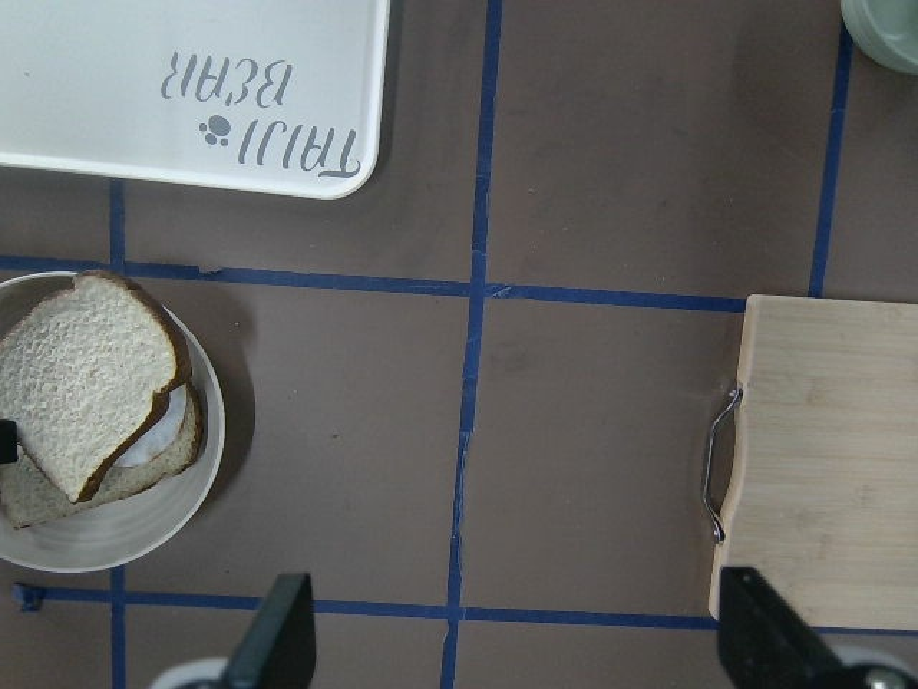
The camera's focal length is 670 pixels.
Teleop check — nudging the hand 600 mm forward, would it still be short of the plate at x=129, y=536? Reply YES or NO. NO
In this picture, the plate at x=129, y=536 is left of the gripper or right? Left
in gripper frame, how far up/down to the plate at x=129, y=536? 108 mm down
